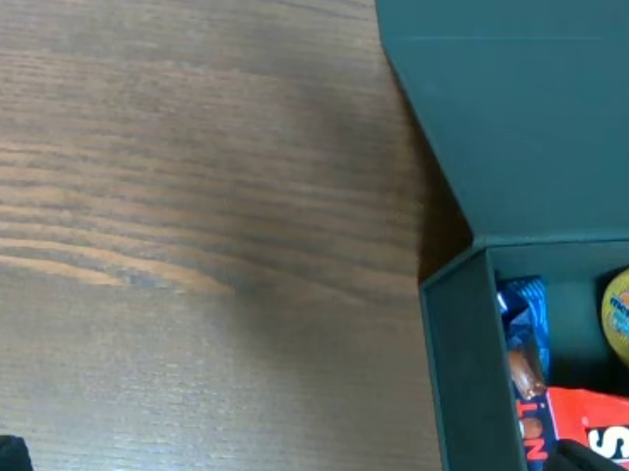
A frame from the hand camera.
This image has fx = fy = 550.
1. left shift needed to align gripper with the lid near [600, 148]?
no
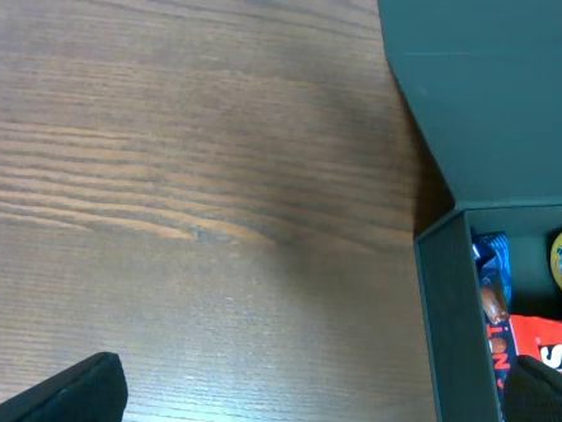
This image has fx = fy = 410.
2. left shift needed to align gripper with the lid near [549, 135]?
no
